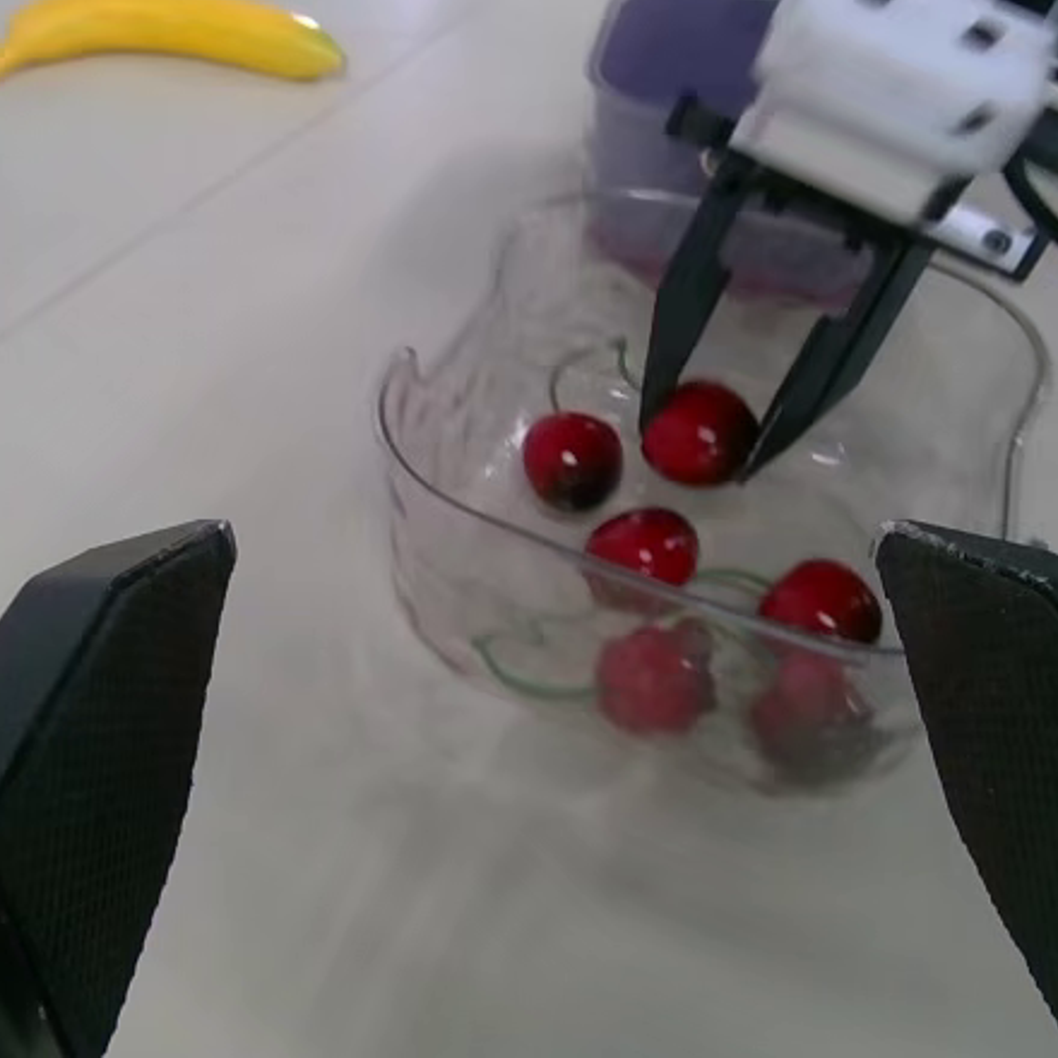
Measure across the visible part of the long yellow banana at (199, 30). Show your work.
Actual size ≈ 16.3 cm
Edges: (7, 34), (320, 29)
Size in pixels = √((320 - 7)² + (34 - 29)²) = 313 px
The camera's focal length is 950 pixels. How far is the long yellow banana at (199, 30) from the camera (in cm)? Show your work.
Distance = focal length × actual size / size in pixels = 950 × 16.3 / 313 = 49.5 cm
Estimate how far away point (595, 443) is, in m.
0.277
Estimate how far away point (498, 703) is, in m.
0.238
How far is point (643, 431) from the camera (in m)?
0.277
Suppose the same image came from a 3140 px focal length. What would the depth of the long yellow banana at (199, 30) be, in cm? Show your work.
Distance = focal length × actual size / size in pixels = 3140 × 16.3 / 313 = 163.5 cm
